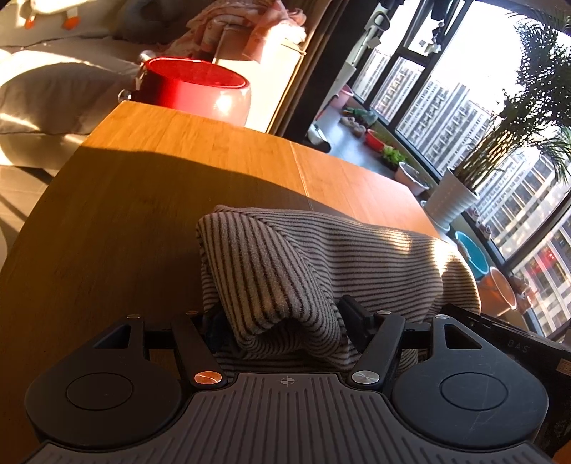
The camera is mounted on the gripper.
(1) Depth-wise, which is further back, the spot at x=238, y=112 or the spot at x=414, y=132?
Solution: The spot at x=414, y=132.
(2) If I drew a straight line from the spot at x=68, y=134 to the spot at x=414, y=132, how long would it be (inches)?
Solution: ~113.5 inches.
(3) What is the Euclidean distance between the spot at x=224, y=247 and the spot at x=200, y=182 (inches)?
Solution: ~5.8 inches.
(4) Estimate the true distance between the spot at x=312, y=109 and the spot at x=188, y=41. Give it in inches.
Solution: ~32.1 inches.
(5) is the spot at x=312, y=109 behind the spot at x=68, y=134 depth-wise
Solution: Yes.
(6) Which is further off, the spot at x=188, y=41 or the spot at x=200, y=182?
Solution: The spot at x=188, y=41.
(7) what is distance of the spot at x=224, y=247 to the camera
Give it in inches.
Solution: ~4.9 inches.
